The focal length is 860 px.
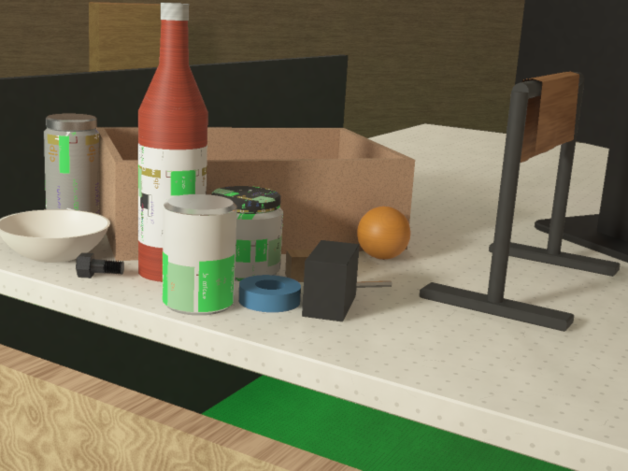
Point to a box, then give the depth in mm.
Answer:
(330, 280), 859 mm

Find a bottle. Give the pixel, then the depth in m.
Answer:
(169, 138), 0.910 m

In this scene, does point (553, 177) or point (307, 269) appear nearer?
point (307, 269)

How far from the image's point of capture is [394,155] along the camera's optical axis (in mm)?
1142

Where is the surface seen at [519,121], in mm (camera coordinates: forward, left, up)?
(865, -205, 113)

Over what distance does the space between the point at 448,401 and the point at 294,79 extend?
1.568 m

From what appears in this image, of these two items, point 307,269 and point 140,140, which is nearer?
point 307,269

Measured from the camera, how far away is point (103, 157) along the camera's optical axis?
1130 millimetres

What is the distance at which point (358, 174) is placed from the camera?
1087mm

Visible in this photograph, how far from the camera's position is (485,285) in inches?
39.78

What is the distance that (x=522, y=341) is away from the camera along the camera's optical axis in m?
0.848

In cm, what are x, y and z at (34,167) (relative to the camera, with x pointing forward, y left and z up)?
(146.4, 48.3, 11.7)

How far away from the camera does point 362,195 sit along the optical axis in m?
1.097

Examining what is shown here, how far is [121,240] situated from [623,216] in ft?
2.247

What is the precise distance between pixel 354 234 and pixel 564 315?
30.9 centimetres

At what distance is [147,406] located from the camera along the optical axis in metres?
0.451

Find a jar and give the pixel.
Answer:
[72,163]

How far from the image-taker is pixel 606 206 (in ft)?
4.033

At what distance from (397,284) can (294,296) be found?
15.5cm
